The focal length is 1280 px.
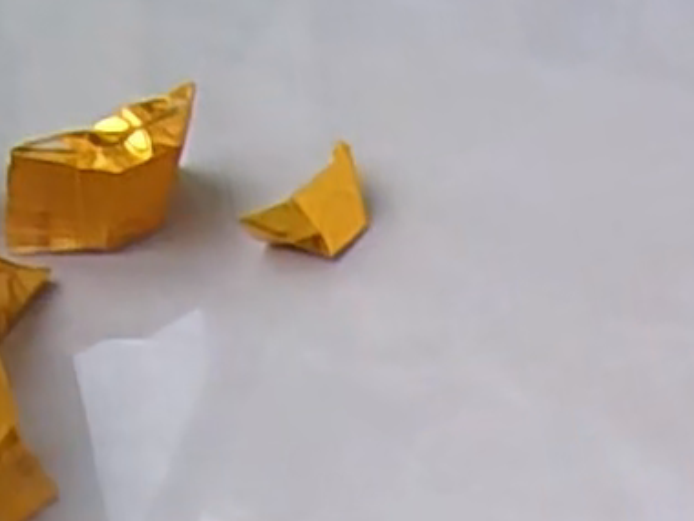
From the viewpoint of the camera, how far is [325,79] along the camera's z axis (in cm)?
63.8

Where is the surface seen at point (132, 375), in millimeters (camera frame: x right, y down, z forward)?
(-82, 44, 486)

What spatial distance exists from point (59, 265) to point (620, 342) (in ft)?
0.758

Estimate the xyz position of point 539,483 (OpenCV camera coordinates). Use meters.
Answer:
(0.067, 0.078, 0.442)

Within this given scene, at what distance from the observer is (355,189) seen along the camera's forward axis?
556mm

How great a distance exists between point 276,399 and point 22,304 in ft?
0.367

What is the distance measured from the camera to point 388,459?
0.448 meters

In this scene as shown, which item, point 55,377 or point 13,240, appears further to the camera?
point 13,240

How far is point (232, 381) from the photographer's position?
48.1 centimetres

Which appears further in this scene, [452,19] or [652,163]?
[452,19]

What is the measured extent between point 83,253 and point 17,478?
0.426 feet

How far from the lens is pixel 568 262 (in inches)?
21.14

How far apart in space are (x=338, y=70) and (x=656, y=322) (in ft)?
0.724

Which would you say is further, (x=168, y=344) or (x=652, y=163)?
(x=652, y=163)

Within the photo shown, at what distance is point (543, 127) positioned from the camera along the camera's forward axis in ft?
2.009

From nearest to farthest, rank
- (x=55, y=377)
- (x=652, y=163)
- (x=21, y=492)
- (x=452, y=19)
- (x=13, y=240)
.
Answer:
(x=21, y=492)
(x=55, y=377)
(x=13, y=240)
(x=652, y=163)
(x=452, y=19)

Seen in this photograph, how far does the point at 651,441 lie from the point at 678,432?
0.012 m

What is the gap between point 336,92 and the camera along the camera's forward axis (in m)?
0.630

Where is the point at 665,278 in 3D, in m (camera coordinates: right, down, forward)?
(0.133, 0.008, 0.531)

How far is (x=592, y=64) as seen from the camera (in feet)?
2.168

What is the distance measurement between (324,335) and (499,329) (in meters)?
0.069

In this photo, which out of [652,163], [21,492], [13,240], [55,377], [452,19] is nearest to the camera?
[21,492]

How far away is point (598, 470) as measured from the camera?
0.449 m
